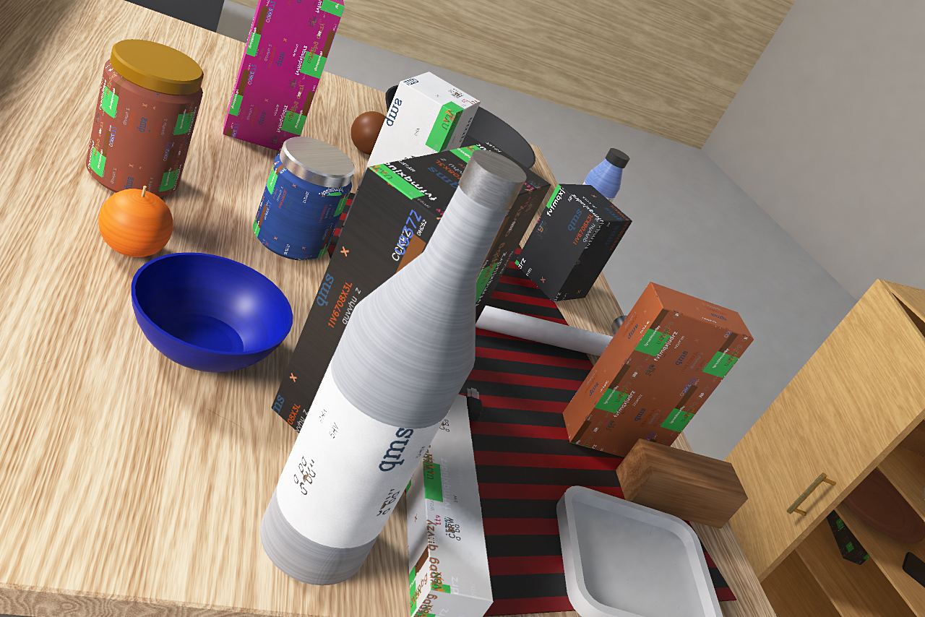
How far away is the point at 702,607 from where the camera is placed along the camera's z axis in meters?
0.657

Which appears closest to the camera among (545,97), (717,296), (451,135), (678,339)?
(678,339)

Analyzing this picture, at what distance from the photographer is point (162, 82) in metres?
0.721

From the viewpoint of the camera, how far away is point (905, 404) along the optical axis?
4.724ft

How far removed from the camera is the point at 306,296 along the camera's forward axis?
77.6 cm

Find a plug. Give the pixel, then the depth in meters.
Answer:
[473, 404], 0.725 meters

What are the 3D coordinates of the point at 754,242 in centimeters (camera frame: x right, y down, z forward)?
(135.5, -30.7, 376.6)

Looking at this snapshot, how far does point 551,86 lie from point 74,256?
3714mm

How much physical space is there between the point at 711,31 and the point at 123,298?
414.8 centimetres

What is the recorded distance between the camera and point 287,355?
69.8 centimetres

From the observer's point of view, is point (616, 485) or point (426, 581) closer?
point (426, 581)

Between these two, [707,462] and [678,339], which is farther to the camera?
[707,462]

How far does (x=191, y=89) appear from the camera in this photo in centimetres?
74.5

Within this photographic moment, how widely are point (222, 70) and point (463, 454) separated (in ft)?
2.377

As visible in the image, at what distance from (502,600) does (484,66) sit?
3.654 metres

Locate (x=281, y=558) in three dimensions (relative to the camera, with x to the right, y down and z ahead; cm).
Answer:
(-11.7, 16.2, 52.3)

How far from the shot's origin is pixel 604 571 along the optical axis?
64.4 centimetres

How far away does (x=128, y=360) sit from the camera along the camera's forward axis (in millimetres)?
616
